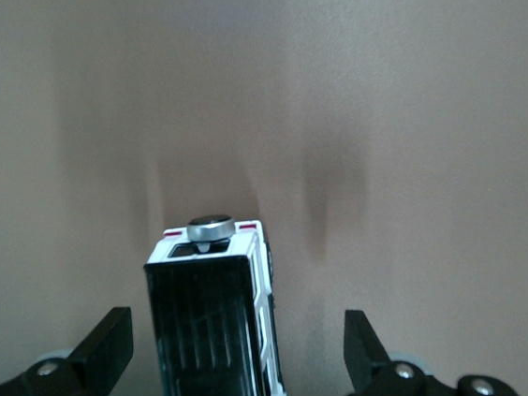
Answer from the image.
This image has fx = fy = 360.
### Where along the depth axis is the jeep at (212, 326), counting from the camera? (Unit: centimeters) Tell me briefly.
The jeep at (212, 326) is at a depth of 13.6 cm.

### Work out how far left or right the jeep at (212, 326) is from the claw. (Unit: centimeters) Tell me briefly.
The off-center distance of the jeep at (212, 326) from the gripper centerline is 0.9 cm left.

